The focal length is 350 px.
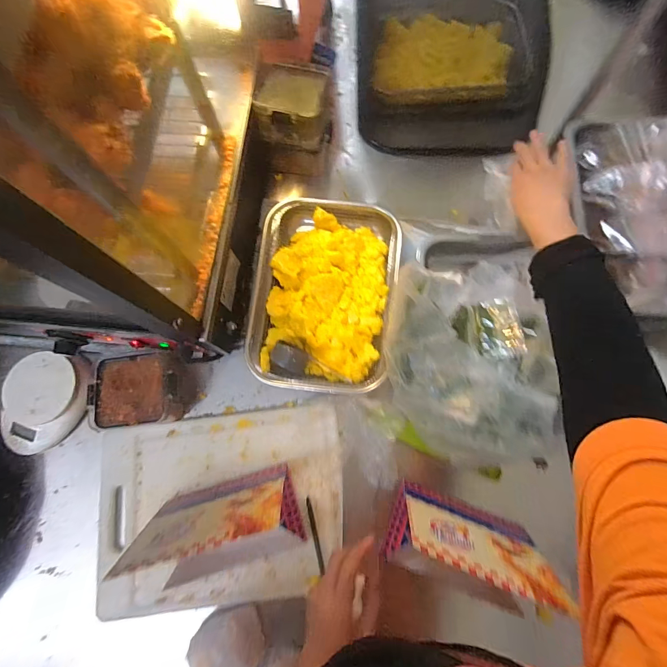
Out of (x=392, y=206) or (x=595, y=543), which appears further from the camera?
(x=392, y=206)

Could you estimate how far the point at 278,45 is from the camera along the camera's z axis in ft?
2.08

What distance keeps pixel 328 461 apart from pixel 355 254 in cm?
31.8

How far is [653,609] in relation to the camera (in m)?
0.18

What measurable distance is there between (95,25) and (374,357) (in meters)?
0.45

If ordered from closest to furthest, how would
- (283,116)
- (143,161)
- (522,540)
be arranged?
(143,161) < (522,540) < (283,116)

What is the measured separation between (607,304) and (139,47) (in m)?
0.48

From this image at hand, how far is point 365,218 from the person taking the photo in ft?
1.89

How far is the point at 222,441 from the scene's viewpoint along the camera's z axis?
0.53 m

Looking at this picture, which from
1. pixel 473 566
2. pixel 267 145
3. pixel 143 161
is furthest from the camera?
pixel 267 145

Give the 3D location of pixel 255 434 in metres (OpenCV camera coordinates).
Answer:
(-0.117, 0.151, 0.529)

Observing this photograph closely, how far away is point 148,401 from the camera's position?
1.619 ft

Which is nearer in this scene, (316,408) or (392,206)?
(316,408)

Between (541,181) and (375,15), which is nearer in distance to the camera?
(541,181)

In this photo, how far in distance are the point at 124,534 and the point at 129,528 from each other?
0.040 ft

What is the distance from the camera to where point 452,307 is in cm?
53.8

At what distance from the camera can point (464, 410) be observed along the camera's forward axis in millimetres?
444

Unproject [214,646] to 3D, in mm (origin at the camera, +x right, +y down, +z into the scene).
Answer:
(-143, 375, 424)

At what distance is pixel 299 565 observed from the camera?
47.6 centimetres

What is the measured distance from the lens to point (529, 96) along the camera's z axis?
70.8 centimetres

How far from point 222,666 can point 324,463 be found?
254 mm

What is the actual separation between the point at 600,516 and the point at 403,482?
11.73 inches

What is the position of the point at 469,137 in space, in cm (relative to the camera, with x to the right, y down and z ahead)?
(30.2, -43.6, 78.6)
